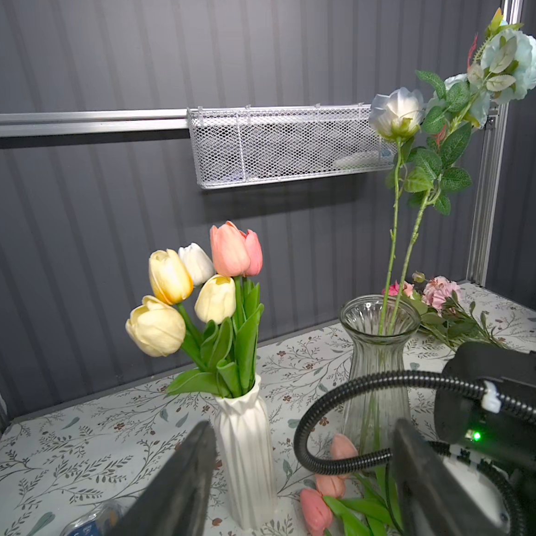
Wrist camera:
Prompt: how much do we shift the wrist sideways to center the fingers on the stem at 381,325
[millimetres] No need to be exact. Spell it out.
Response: one hundred seven millimetres right

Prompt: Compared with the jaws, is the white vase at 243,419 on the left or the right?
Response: left

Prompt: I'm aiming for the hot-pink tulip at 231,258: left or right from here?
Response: left

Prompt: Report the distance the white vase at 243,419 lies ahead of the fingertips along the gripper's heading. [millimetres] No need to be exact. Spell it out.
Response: one hundred sixty-one millimetres

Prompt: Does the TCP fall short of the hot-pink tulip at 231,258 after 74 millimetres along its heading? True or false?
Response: true

